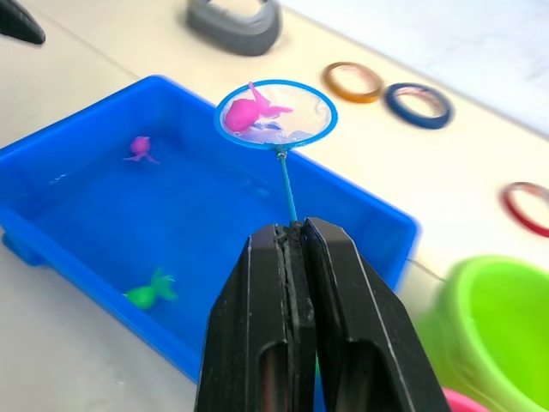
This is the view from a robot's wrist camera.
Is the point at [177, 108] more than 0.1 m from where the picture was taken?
yes
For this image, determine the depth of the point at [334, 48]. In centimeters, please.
58.6 cm
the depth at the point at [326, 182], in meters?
0.281 m
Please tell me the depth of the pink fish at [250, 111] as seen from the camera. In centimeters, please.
21.7 cm
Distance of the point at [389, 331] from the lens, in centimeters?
5.8 cm
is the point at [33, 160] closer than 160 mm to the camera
no
